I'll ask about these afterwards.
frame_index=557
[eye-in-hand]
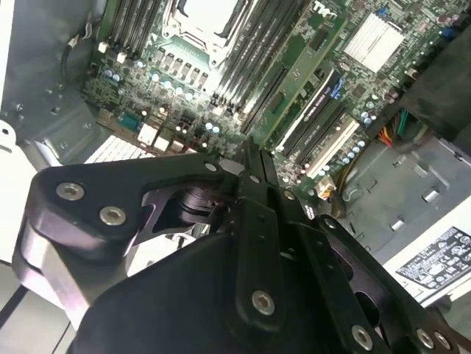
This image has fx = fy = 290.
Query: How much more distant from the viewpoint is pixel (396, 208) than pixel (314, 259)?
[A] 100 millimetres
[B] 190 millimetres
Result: B
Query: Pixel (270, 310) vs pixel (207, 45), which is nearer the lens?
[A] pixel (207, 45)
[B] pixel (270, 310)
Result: B
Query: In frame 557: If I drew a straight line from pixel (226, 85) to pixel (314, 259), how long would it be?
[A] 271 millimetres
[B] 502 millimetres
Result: A
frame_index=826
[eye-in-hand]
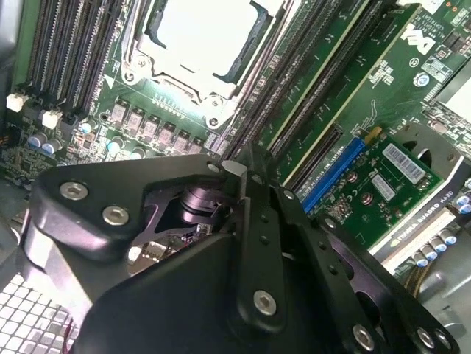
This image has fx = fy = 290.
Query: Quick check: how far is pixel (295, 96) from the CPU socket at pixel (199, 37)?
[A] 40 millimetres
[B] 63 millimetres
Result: B
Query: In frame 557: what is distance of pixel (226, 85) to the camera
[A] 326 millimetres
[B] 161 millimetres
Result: A
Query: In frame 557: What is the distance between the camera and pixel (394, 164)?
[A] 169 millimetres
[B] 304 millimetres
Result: B
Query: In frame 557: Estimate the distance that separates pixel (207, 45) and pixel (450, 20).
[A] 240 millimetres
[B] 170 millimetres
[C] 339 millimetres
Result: A
